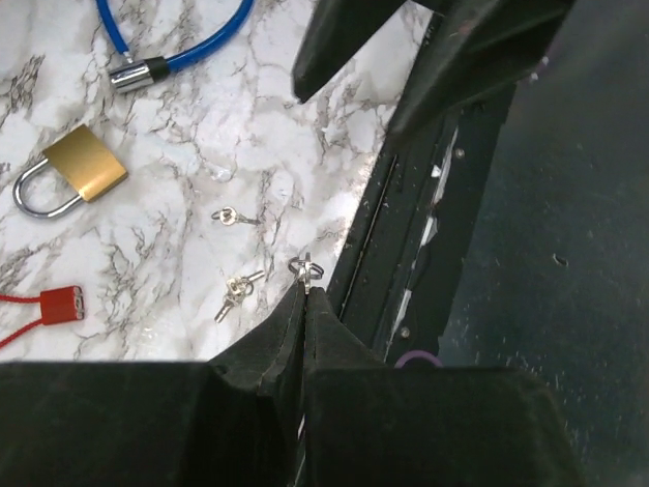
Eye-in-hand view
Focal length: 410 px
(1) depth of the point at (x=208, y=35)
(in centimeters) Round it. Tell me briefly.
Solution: The point at (x=208, y=35) lies at roughly 47 centimeters from the camera.
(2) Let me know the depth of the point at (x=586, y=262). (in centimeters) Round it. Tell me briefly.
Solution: Along the camera's viewing axis, the point at (x=586, y=262) is 55 centimeters out.
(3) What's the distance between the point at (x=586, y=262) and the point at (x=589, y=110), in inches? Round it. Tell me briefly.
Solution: The real-world distance between the point at (x=586, y=262) and the point at (x=589, y=110) is approximately 9 inches.
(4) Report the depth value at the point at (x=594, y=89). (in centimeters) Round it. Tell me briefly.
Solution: The distance from the camera to the point at (x=594, y=89) is 60 centimeters.
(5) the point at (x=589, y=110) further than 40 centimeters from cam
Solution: yes
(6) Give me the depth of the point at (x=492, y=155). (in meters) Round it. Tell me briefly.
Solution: Relative to the camera, the point at (x=492, y=155) sits at a depth of 0.54 meters.
